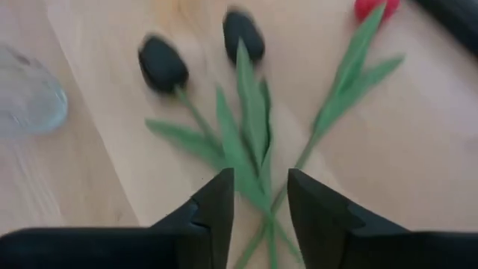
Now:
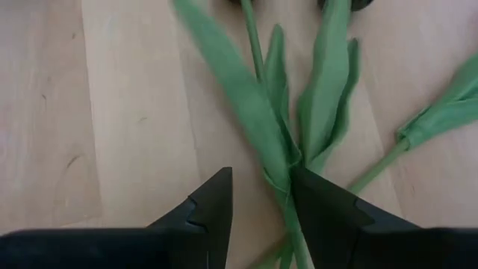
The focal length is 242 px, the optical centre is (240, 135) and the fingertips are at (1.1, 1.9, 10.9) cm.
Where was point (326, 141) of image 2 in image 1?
[266, 147]
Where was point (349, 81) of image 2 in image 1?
[268, 105]
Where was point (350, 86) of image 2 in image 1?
[268, 110]
